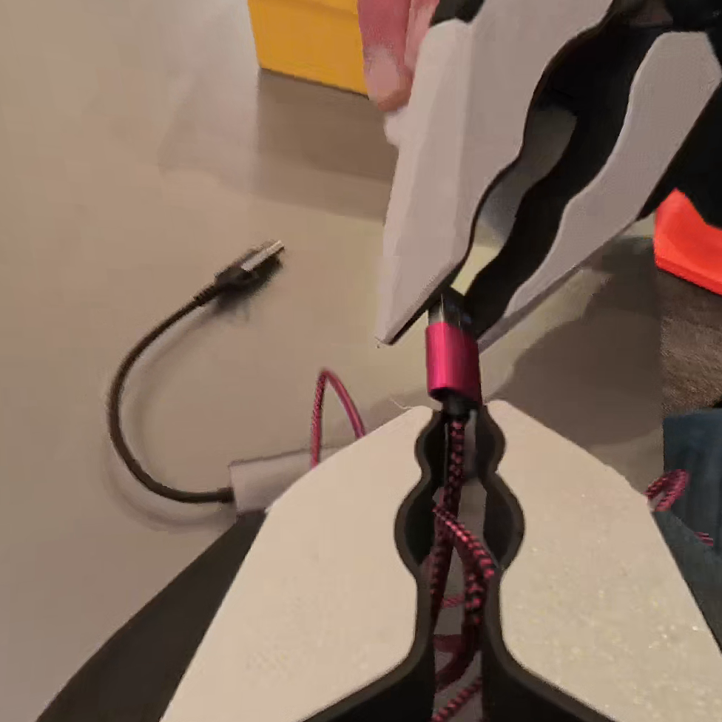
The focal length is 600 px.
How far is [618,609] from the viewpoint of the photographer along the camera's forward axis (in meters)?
0.068

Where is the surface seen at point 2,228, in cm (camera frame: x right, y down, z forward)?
(-17.6, -6.1, 35.6)

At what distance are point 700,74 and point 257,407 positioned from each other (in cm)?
22.4

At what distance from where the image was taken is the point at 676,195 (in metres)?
1.433

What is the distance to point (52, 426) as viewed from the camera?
11.38 inches

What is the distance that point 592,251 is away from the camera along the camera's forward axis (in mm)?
148

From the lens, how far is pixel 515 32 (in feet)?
0.409

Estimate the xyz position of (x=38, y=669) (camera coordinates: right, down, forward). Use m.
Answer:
(-0.117, 0.117, 0.229)

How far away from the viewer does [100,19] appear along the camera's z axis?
18.48 inches

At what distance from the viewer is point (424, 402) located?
31.0 centimetres

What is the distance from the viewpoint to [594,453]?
297 millimetres

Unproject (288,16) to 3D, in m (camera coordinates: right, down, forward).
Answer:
(-0.037, -0.205, 0.423)

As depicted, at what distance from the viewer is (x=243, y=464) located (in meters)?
0.269
